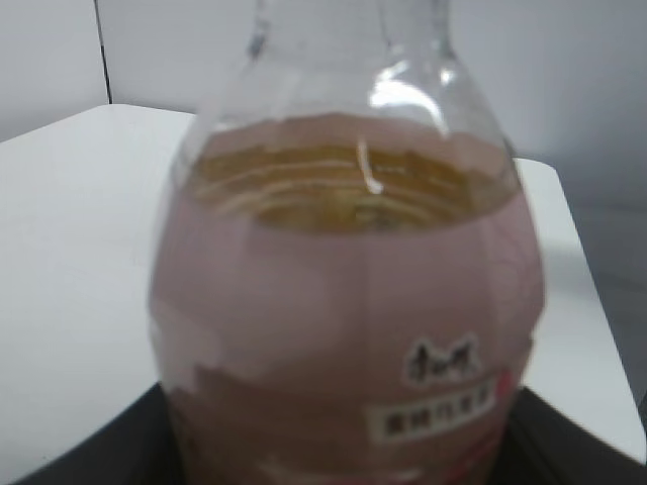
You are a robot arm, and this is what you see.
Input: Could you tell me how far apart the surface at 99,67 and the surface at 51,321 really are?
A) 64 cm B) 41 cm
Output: B)
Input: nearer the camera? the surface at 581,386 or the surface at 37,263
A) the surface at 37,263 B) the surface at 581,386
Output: B)
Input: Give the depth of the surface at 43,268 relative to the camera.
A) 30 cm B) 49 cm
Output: A)
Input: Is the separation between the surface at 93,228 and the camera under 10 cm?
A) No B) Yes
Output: A)
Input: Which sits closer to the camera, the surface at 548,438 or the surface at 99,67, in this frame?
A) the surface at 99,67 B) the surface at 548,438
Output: B)
